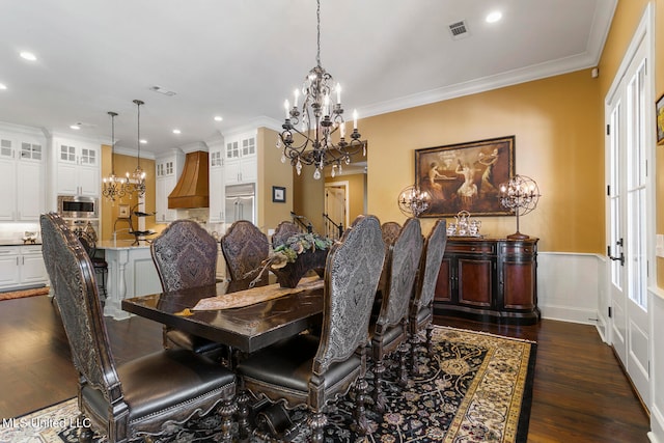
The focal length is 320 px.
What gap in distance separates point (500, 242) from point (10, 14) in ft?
17.3

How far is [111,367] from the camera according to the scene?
120 centimetres

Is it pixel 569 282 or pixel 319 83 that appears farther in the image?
pixel 569 282

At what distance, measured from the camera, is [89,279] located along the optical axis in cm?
111

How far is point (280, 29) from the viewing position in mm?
3088

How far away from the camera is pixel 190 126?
6078mm

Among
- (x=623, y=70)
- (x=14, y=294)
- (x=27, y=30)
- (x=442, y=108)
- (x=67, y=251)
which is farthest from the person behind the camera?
(x=14, y=294)

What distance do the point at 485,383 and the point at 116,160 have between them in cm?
854

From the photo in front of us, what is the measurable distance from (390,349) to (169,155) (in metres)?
7.81

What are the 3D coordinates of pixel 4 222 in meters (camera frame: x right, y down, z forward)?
(-6.12, 0.02, 6.02)

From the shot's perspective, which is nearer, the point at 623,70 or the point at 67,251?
the point at 67,251

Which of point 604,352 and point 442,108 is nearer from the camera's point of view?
point 604,352

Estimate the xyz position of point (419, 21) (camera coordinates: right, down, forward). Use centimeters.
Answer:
(81, -184, 296)

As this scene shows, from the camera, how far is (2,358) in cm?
282

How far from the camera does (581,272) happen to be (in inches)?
147

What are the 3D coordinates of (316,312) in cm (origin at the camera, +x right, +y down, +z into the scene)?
(-8, 47, 167)

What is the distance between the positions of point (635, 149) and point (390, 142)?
3.06m

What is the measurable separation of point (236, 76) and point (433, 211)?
321cm

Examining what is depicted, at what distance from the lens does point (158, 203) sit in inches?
324

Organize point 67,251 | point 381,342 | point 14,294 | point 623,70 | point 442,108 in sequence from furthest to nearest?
point 14,294 → point 442,108 → point 623,70 → point 381,342 → point 67,251

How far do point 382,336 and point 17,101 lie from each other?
632cm

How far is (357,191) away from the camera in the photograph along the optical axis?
9867mm

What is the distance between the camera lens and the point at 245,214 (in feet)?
19.5
